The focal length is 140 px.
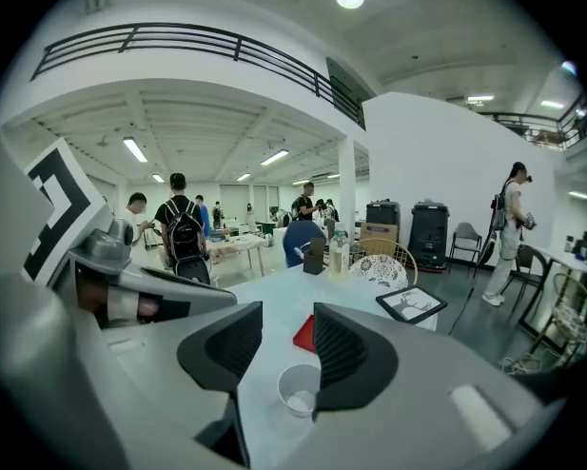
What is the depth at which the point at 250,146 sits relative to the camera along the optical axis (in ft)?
10.420

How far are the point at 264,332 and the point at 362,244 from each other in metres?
2.276

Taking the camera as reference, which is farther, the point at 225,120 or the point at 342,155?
the point at 342,155

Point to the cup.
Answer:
(298, 389)

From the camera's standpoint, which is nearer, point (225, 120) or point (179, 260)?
point (179, 260)

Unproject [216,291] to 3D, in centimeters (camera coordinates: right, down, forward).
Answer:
(-6.6, 4.9, 11.0)

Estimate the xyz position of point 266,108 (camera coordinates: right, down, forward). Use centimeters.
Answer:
(-40.1, -193.6, 177.0)

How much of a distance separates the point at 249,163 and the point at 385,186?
3971 millimetres

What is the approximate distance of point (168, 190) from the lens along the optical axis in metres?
4.288

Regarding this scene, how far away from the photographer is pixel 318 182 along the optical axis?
18.695 ft

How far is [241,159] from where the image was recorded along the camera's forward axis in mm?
3887

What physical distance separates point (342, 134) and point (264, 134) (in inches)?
61.80

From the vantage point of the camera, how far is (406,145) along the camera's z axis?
6.949 ft

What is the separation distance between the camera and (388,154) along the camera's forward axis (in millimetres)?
2435

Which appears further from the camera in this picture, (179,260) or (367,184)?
(367,184)

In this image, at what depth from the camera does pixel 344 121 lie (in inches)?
87.03

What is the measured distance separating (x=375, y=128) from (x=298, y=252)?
3.342 metres

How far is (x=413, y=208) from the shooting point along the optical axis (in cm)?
186.2
